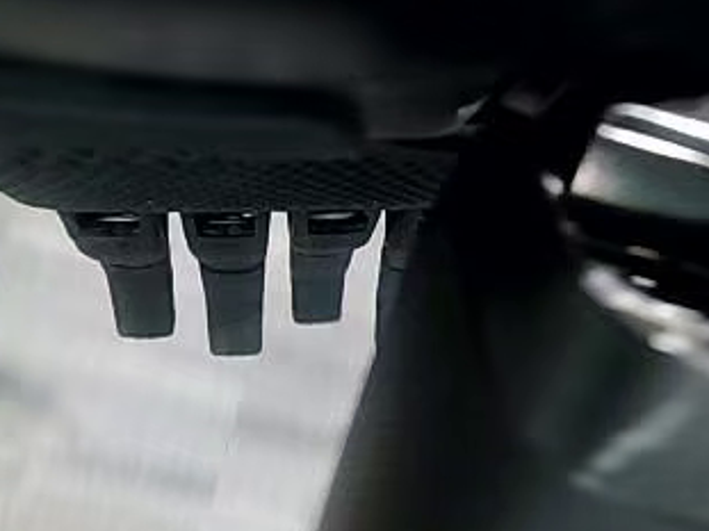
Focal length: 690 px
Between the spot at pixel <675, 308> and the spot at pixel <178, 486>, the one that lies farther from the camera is the spot at pixel <178, 486>.
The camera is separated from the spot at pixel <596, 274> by fifty-five millimetres.
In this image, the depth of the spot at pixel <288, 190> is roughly ninety-one millimetres.
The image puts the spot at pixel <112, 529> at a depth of five hundred sixty-two millimetres.
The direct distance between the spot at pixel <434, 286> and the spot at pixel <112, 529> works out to five hundred eighty-one millimetres.
